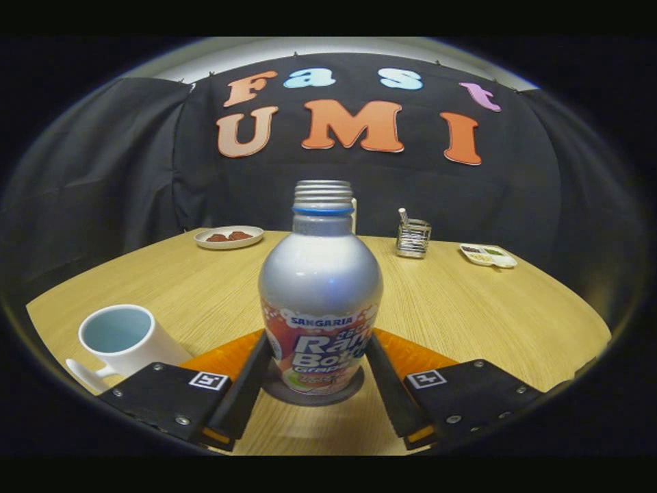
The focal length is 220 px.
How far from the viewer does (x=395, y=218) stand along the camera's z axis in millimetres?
873

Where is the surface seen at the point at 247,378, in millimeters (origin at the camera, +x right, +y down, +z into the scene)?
(-37, 71, 80)

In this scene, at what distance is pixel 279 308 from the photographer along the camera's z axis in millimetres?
102

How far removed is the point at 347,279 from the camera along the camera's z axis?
0.100 metres

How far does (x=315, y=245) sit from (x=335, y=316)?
0.040 metres

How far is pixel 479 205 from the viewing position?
0.772 m

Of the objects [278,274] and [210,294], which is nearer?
[278,274]

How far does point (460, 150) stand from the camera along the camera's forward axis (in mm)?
713

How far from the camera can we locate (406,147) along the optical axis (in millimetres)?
765

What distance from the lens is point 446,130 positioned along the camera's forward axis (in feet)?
2.281

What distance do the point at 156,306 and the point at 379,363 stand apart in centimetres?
36.7

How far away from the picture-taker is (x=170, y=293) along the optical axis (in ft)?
1.081

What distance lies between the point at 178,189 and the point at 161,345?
1101 millimetres

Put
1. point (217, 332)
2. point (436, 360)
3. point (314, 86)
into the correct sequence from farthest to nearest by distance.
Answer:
point (314, 86) → point (217, 332) → point (436, 360)

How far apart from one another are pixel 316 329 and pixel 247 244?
23.83 inches

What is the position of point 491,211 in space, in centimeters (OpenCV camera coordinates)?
(73.0, -17.8, 76.4)

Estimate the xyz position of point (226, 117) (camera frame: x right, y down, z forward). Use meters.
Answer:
(-0.503, -0.764, 0.842)

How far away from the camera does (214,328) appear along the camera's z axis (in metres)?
0.253

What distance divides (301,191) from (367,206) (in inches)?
31.73

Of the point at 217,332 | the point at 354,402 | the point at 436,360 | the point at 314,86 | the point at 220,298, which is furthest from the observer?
the point at 314,86

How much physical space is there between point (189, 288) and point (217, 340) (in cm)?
18.8

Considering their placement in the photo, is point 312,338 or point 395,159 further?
point 395,159

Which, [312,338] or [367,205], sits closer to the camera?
[312,338]
